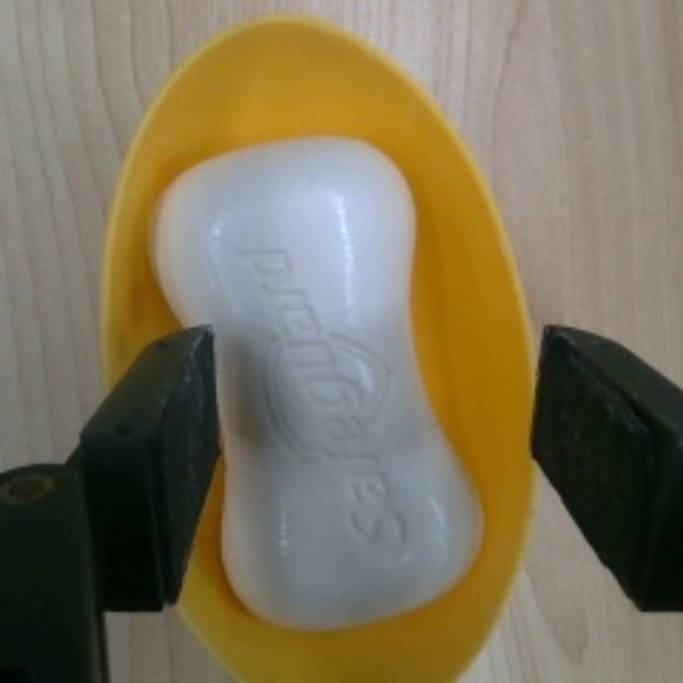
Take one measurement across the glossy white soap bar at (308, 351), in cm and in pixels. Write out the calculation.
Physical size ≈ 9.2 cm
Endpoints: (264, 147), (367, 620)
Size in pixels = √((367 − 264)² + (620 − 147)²) = 484 px
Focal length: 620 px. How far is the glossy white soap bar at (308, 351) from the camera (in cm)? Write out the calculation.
Distance = focal length × physical size ÷ size in pixels = 620 × 9.2 ÷ 484 = 11.8 cm
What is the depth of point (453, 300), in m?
0.14
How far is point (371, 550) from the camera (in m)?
0.11
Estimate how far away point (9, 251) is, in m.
0.16
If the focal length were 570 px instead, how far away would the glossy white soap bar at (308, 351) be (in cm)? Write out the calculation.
Distance = focal length × physical size ÷ size in pixels = 570 × 9.2 ÷ 484 = 10.8 cm
